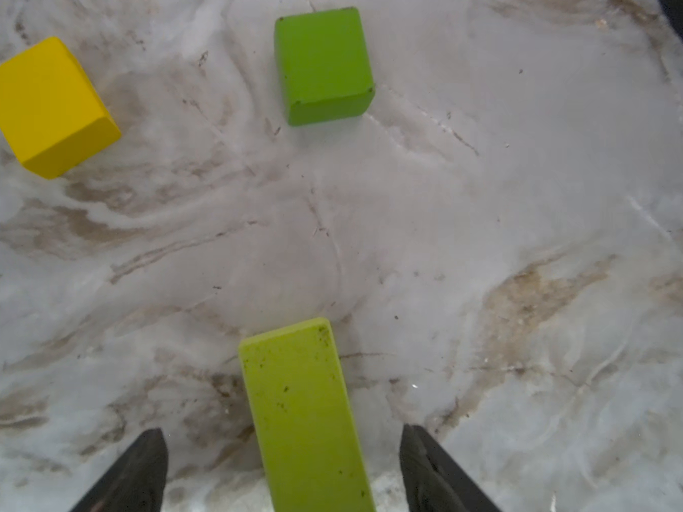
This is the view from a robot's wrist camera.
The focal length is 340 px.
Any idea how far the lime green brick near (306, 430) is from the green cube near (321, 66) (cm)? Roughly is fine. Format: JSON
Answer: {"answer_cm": 11}
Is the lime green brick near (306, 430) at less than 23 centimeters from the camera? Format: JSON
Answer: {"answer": true}
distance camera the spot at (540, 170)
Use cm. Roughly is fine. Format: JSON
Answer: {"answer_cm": 15}
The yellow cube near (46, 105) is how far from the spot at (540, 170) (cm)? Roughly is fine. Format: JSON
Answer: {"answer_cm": 18}
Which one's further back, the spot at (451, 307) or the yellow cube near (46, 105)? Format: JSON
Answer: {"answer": "spot at (451, 307)"}
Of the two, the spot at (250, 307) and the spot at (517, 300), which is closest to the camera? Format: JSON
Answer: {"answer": "spot at (250, 307)"}
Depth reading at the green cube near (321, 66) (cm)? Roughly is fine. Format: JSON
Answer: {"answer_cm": 11}
